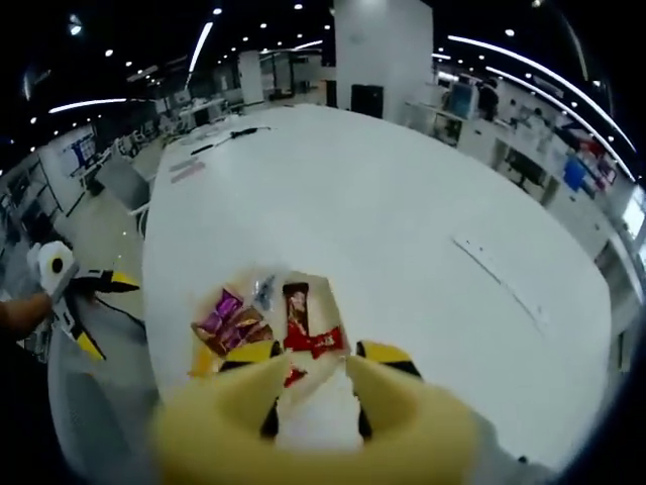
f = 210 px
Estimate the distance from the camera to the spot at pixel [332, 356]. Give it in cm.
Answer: 23.1
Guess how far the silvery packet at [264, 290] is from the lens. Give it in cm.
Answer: 28.4
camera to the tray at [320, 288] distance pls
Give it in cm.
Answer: 28.4
